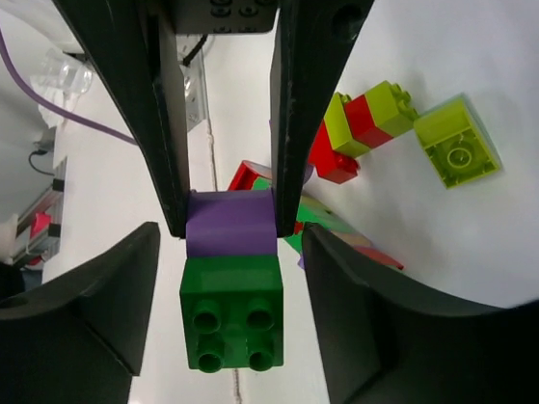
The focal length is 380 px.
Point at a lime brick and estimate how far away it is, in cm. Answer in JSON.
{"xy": [390, 102], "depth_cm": 27.6}
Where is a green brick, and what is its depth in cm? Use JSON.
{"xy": [231, 295], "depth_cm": 11.4}
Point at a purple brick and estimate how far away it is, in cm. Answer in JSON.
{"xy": [231, 223], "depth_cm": 13.0}
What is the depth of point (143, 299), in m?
0.117
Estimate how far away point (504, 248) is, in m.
0.230
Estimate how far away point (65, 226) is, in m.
0.810
